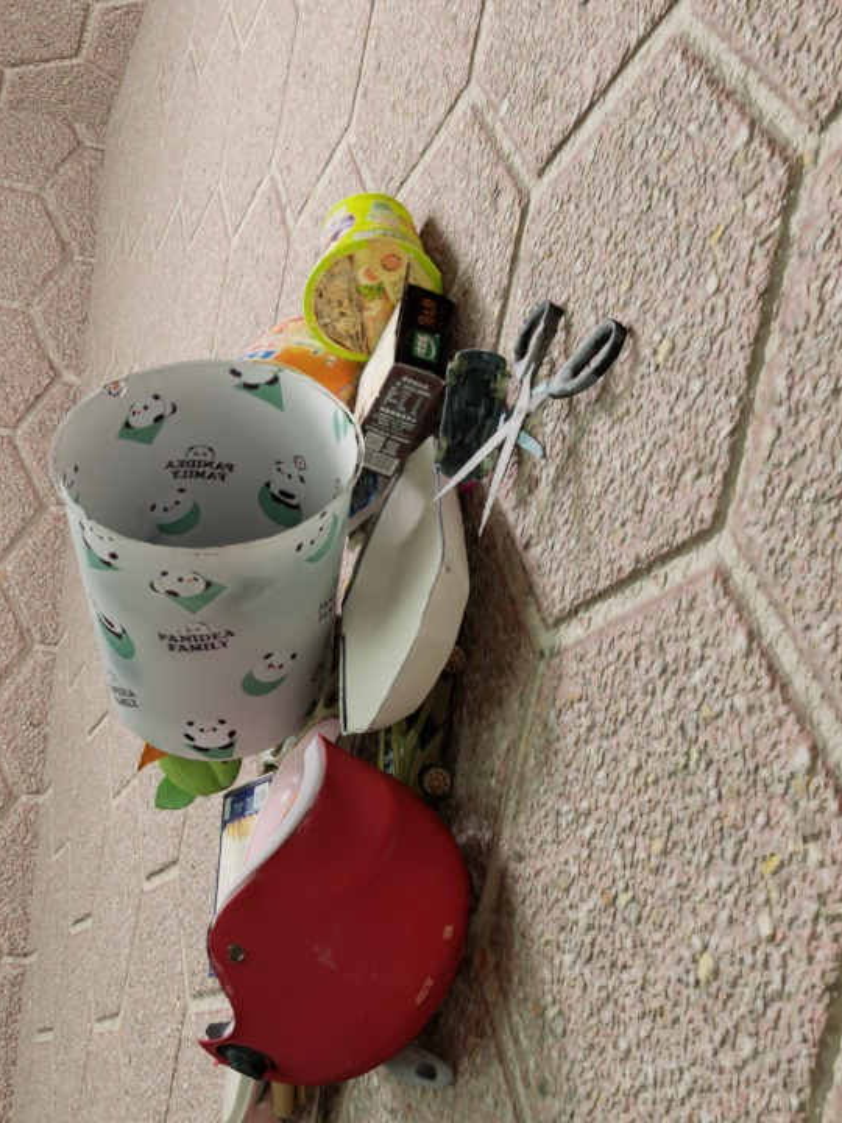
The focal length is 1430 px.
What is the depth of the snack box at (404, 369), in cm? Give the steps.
Opposite edges: (426, 287), (378, 475)
Physical size: about 14.9 cm
Size in the image = sqrt((426 - 378)^2 + (475 - 287)^2) = 194 px
Distance = focal length * physical size / size in the image = 1430 * 14.9 / 194 = 109.8 cm
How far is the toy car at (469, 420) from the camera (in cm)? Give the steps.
Opposite edges: (470, 348), (451, 475)
Physical size: about 8.7 cm
Size in the image = sqrt((470 - 451)^2 + (475 - 348)^2) = 128 px
Distance = focal length * physical size / size in the image = 1430 * 8.7 / 128 = 97.2 cm
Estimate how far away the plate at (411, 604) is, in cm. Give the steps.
Opposite edges: (432, 440), (346, 734)
Physical size: about 21.7 cm
Size in the image = sqrt((432 - 346)^2 + (734 - 440)^2) = 306 px
Distance = focal length * physical size / size in the image = 1430 * 21.7 / 306 = 101.4 cm
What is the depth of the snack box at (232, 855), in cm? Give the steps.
Opposite edges: (270, 772), (213, 928)
Physical size: about 15.3 cm
Size in the image = sqrt((270 - 213)^2 + (928 - 772)^2) = 166 px
Distance = focal length * physical size / size in the image = 1430 * 15.3 / 166 = 131.8 cm
